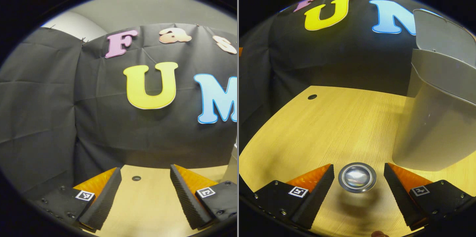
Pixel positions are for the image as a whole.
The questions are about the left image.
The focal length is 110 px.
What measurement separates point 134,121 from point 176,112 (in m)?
0.26

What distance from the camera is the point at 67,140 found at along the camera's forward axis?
78.1 centimetres

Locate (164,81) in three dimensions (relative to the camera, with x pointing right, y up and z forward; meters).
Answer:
(0.266, 0.256, 0.553)

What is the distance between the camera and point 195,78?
0.46 m

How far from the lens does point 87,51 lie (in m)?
0.82

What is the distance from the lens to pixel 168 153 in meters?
0.56

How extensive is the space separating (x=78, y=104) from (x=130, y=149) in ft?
1.93

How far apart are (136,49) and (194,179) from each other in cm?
88.7

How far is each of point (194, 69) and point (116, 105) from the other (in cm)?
58.3

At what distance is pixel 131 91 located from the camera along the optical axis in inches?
24.85

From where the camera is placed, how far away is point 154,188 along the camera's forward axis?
42.2 cm

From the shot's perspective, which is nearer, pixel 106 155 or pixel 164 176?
pixel 164 176

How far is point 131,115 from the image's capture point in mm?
657

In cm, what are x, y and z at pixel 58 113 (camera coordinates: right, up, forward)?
(-48.1, 5.0, 73.6)

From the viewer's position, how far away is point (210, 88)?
0.41 meters

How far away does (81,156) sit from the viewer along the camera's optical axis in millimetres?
861

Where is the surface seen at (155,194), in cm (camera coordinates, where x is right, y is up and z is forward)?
(15.7, -43.8, 37.0)

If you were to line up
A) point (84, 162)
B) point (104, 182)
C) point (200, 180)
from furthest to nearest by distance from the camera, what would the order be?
1. point (84, 162)
2. point (104, 182)
3. point (200, 180)

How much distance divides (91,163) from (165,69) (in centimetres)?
100.9

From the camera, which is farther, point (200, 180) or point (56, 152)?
point (56, 152)

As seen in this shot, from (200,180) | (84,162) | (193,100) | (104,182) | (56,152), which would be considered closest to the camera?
(200,180)

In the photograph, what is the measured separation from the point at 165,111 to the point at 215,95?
1.096 feet

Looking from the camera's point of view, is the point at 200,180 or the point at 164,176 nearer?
the point at 200,180
